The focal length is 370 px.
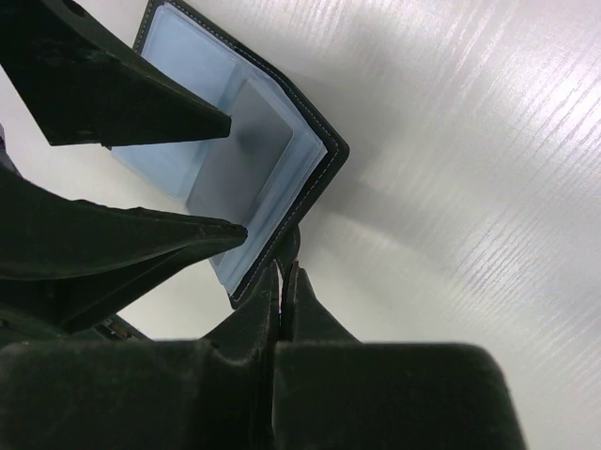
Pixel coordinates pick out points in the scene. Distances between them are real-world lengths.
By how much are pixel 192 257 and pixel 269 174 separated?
49 millimetres

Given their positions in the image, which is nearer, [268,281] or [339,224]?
[268,281]

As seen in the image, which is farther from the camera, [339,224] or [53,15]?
[339,224]

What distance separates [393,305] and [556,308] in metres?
0.079

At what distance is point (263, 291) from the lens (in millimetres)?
115

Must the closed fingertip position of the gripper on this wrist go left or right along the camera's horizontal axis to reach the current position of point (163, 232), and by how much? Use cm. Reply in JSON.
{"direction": "left", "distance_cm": 3.8}

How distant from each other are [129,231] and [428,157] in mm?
137

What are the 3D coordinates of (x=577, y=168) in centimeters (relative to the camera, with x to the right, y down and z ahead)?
(11.9, -2.6, 15.8)

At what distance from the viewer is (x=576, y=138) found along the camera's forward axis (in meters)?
0.155

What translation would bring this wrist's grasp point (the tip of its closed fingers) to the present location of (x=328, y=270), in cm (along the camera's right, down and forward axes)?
(2.1, 0.6, 6.9)

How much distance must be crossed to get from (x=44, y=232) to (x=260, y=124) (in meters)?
0.115

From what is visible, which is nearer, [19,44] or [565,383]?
[19,44]

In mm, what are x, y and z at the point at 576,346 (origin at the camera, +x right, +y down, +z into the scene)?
(137, 60, 183)

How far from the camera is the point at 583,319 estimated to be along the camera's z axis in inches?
6.97

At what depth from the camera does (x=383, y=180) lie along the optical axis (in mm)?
189

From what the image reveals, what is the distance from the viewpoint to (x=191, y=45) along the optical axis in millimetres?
194

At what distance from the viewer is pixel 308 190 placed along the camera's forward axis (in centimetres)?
15.3

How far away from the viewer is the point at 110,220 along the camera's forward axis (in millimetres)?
99

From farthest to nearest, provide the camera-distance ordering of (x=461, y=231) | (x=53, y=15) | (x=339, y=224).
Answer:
(x=339, y=224) > (x=461, y=231) > (x=53, y=15)

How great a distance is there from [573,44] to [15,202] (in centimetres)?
19.2

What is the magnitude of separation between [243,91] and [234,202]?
0.185 feet

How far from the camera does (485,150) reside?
168 mm

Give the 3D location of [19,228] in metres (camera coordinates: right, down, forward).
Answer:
(-0.052, 0.000, 0.067)

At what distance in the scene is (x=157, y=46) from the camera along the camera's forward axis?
7.91 inches

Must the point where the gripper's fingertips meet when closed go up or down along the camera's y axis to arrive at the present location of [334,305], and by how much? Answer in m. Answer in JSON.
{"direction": "down", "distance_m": 0.028}

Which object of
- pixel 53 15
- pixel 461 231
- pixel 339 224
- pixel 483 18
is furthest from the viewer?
pixel 339 224

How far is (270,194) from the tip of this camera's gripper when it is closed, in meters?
0.039
